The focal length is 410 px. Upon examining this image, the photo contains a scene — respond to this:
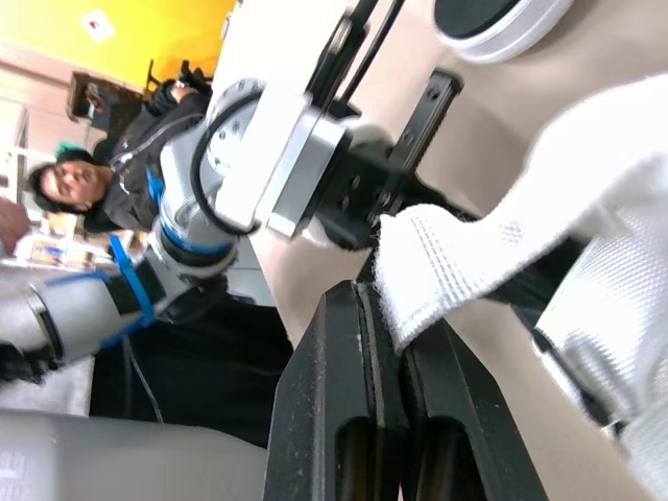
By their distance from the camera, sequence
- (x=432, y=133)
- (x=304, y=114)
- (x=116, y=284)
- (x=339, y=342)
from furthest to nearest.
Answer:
(x=116, y=284) → (x=432, y=133) → (x=304, y=114) → (x=339, y=342)

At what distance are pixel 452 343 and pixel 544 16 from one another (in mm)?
198

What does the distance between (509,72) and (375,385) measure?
231mm

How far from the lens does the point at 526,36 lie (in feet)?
0.664

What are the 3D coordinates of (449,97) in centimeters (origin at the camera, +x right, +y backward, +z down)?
(5.0, -17.8, -6.9)

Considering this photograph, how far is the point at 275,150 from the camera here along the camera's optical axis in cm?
13.1

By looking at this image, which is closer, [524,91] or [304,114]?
[304,114]

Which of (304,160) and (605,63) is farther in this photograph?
(605,63)

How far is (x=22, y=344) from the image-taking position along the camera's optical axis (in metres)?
0.277

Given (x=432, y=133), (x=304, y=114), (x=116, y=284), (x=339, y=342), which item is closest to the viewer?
(x=339, y=342)

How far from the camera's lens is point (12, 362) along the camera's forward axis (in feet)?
0.907

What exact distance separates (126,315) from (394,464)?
0.315m

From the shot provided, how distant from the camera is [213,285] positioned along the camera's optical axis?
346 mm

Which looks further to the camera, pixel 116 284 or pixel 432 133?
pixel 116 284

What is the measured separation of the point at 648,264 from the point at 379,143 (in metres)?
0.127

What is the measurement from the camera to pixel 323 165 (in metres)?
0.133

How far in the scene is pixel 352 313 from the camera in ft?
0.226

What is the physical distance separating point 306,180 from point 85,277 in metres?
0.267

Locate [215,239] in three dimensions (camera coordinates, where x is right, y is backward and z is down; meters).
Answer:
(-0.085, -0.287, -0.010)

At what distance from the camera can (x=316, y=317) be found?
0.229 feet

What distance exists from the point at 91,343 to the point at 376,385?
1.032 ft

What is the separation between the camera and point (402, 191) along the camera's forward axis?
176mm

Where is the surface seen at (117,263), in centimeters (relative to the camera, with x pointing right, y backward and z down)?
(-18.4, -34.0, 0.9)
